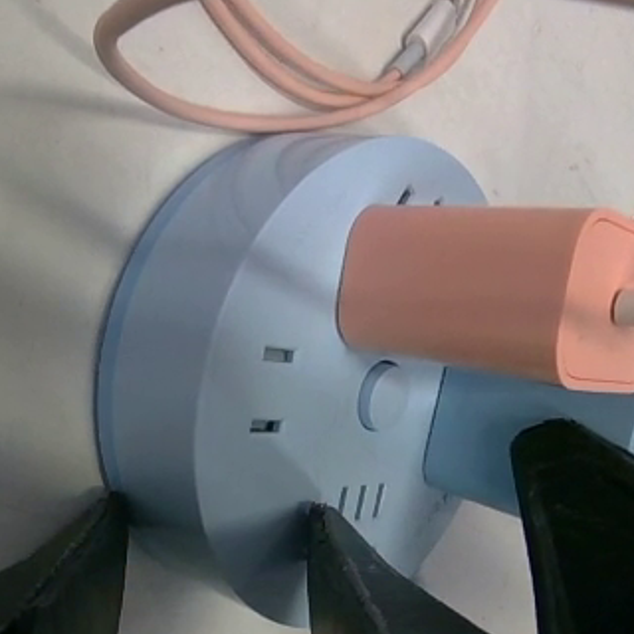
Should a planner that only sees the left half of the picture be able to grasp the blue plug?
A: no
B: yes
A
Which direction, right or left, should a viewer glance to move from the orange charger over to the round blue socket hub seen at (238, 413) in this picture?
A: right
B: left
B
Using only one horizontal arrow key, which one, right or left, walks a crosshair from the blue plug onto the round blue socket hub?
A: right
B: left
B
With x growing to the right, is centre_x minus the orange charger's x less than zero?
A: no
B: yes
B
